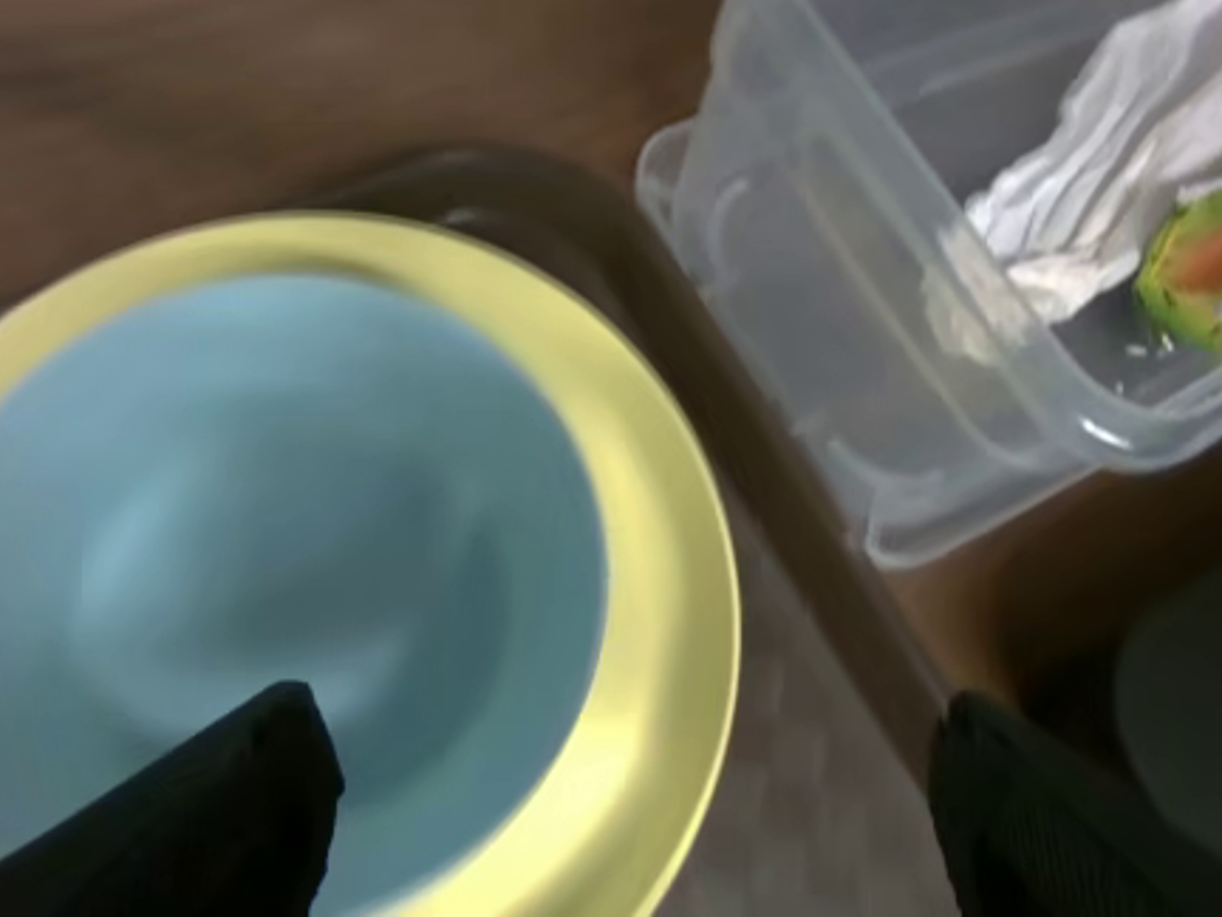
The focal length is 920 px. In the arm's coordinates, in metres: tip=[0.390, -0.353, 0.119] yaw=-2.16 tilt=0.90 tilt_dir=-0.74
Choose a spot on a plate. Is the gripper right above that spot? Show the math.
Plate: pixel (584, 850)
Going straight down, the gripper lands at: (543, 772)
Gap right in the picture ~ 0.012 m
Gap up in the picture ~ -0.015 m
Picture right, in the arm's axes = (cos(yaw), sin(yaw)) = (cos(-2.16), sin(-2.16)) = (-0.556, -0.831)
Picture up, in the arm's axes = (-sin(yaw), cos(yaw)) = (0.831, -0.556)
Move = gap right * picture right + gap up * picture up = 0.012 * (-0.556, -0.831) + (-0.015) * (0.831, -0.556) = (-0.019, -0.002) m
Target = tip + move = (0.390, -0.353) + (-0.019, -0.002) = (0.371, -0.355) m
Distance to move = sqrt((-0.019)**2 + (-0.002)**2) = 0.019 m
Lined up (within 0.02 m)? 0.019 < 0.02, so yes
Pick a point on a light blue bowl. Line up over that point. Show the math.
Light blue bowl: pixel (270, 493)
Going straight down, the gripper lands at: (543, 772)
Gap right in the picture ~ -0.062 m
Gap up in the picture ~ 0.058 m
Picture right, in the arm's axes = (cos(yaw), sin(yaw)) = (cos(-2.16), sin(-2.16)) = (-0.556, -0.831)
Picture up, in the arm's axes = (-sin(yaw), cos(yaw)) = (0.831, -0.556)
Move = gap right * picture right + gap up * picture up = -0.062 * (-0.556, -0.831) + 0.058 * (0.831, -0.556) = (0.083, 0.019) m
Target = tip + move = (0.390, -0.353) + (0.083, 0.019) = (0.473, -0.334) m
Distance to move = sqrt(0.083**2 + 0.019**2) = 0.085 m
Lined up before moving (within 0.02 m)? 0.085 >= 0.02, so no
